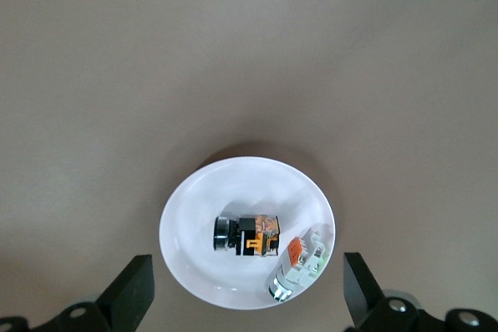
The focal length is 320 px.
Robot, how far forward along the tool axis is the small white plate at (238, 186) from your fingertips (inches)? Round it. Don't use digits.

seven inches

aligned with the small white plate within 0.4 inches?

no

